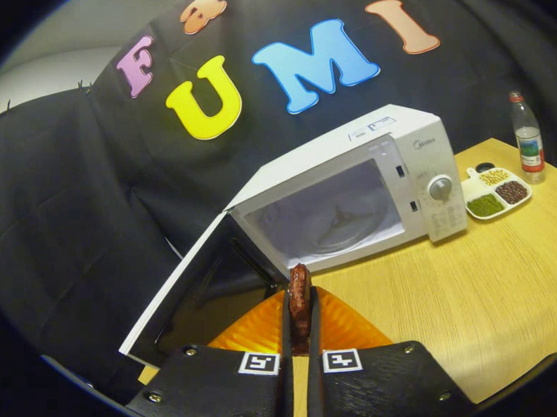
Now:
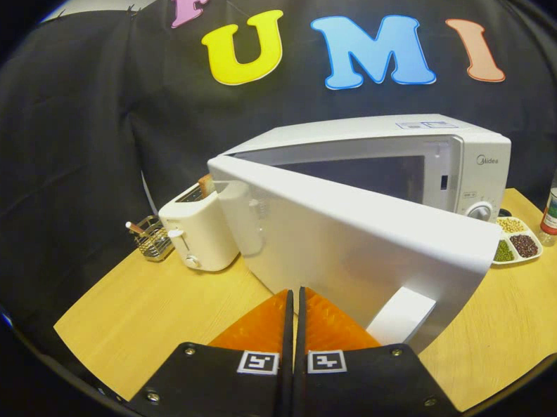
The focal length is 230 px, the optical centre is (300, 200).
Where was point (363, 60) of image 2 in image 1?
[311, 77]
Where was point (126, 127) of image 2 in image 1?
[136, 199]
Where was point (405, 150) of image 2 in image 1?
[358, 159]
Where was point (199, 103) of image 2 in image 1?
[190, 161]
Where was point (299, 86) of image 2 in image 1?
[267, 120]
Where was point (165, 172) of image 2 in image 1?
[187, 230]
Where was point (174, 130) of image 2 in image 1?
[179, 190]
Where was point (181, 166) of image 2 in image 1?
[198, 221]
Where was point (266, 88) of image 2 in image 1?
[241, 131]
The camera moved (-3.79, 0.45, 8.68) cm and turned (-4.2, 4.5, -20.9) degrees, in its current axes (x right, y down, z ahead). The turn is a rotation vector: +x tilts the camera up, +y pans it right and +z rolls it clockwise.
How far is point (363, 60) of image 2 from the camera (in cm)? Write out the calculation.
In image 1: (311, 77)
Lens distortion: too large to triangulate
Depth by eye ~ 54.4 cm
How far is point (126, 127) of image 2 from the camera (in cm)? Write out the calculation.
In image 1: (136, 199)
Lens distortion: too large to triangulate
Depth by eye ~ 73.6 cm
